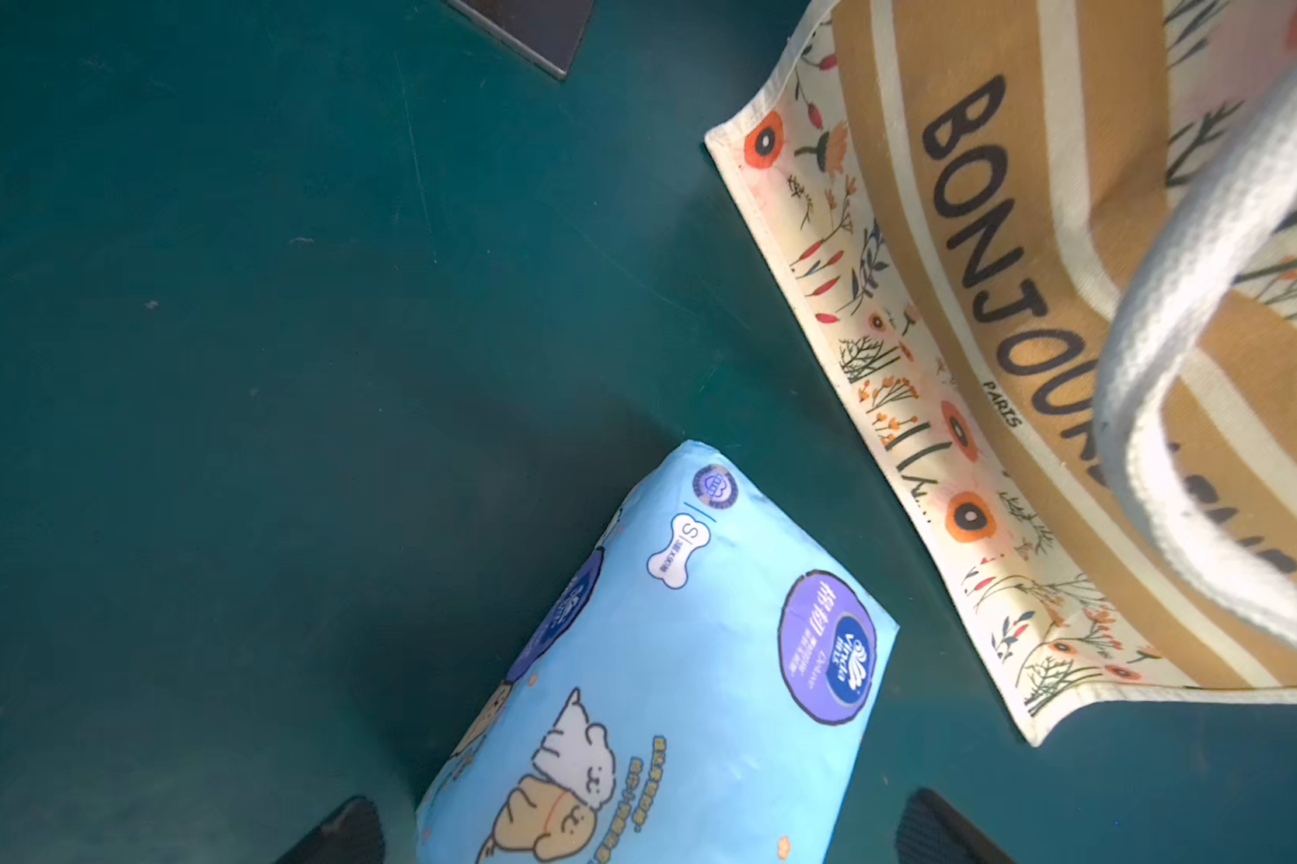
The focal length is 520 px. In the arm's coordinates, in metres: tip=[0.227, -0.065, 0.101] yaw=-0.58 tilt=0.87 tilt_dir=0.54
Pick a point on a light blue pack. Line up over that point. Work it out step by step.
Light blue pack: at (632, 798)
Spot straight below the gripper: (579, 750)
Gap right in the picture ≈ 0.013 m
Gap up in the picture ≈ -0.011 m
Picture right, in the arm's axes = (cos(yaw), sin(yaw)) = (cos(-0.58), sin(-0.58)) = (0.836, -0.548)
Picture up, in the arm's axes = (-sin(yaw), cos(yaw)) = (0.548, 0.836)
Move = gap right · picture right + gap up · picture up = 0.013 · (0.836, -0.548) + (-0.011) · (0.548, 0.836) = (0.005, -0.016) m
Target = tip + move = (0.227, -0.065) + (0.005, -0.016) = (0.232, -0.081) m
Length of the move = √(0.005² + (-0.016)²) = 0.017 m
Already lined up (within 0.02 m)? 0.017 < 0.02, so yes
